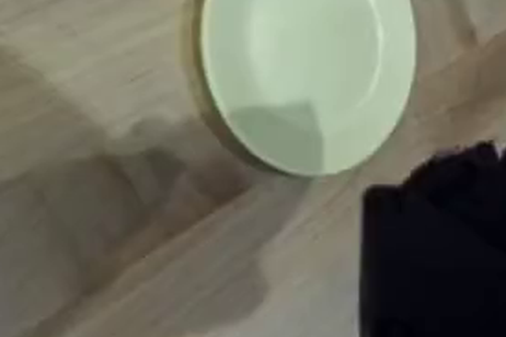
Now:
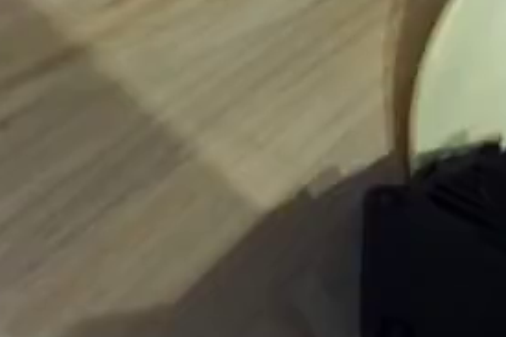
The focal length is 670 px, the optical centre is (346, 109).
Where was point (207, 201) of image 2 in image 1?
[29, 61]
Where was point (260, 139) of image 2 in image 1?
[74, 29]
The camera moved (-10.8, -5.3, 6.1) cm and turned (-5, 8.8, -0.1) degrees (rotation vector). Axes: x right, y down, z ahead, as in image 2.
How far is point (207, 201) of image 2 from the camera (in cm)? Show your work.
Match in image 1: (29, 61)
Lens distortion: small
Corrected for the turn = (29, 61) rotated by (5, -8.8, 0.1) degrees = (-112, -6)
Shift in x = -112 − 207 = -319 px
Pixels from centre = -112 − 346 = -458 px
Depth = (focal length × move right − pixels from centre × move ahead) / shift = (670 × (-10.8) − (-458) × 6.1) / (-319) = (-7236 − (-2793.8)) / (-319) = -4442.2 / (-319) = 13.9 cm
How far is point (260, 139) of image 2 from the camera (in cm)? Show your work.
Match in image 1: (74, 29)
Lens distortion: small
Corrected for the turn = (74, 29) rotated by (5, -8.8, 0.1) degrees = (-60, -41)
Shift in x = -60 − 260 = -320 px
Pixels from centre = -60 − 346 = -406 px
Depth = (focal length × move right − pixels from centre × move ahead) / shift = (670 × (-10.8) − (-406) × 6.1) / (-320) = (-7236 − (-2476.6)) / (-320) = -4759.4 / (-320) = 14.9 cm
